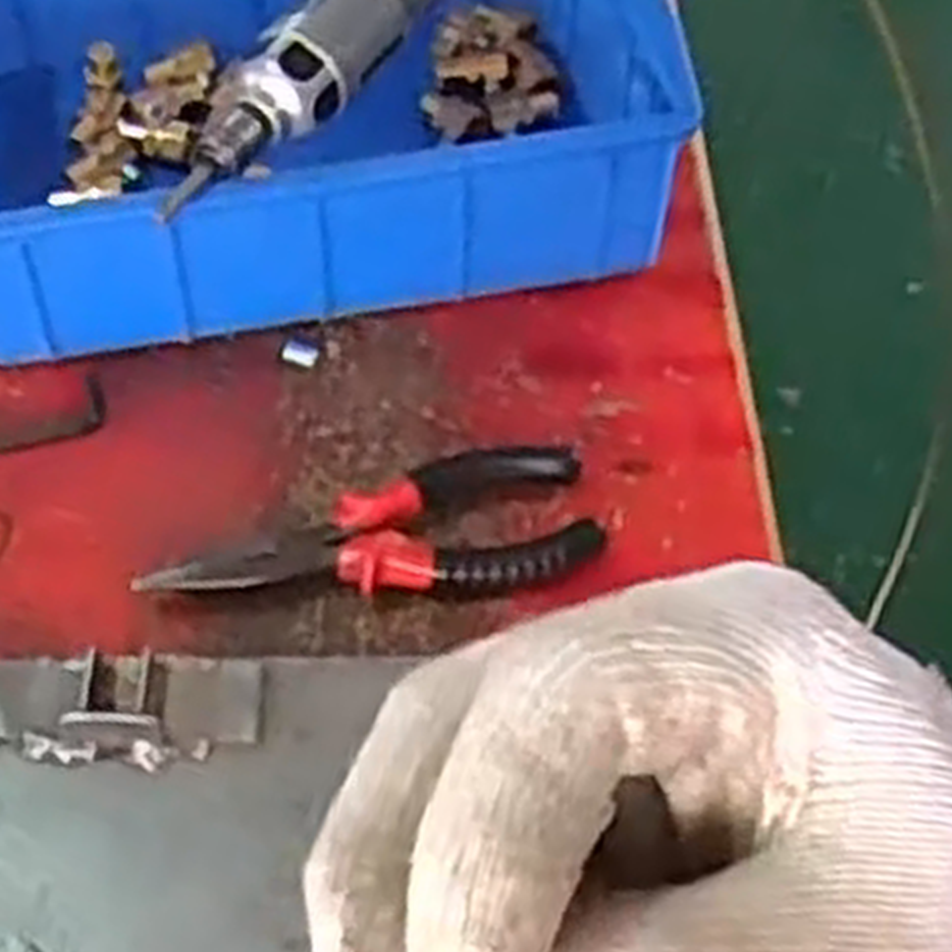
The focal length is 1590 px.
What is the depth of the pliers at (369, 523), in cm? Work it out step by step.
Edge pixels: (134, 585), (604, 526)
Actual span parallel to the image plane ≈ 16.5 cm
Span in pixels = √((604 - 134)² + (585 - 526)²) = 474 px
Depth = focal length × actual span / span in pixels = 1590 × 16.5 / 474 = 55.3 cm
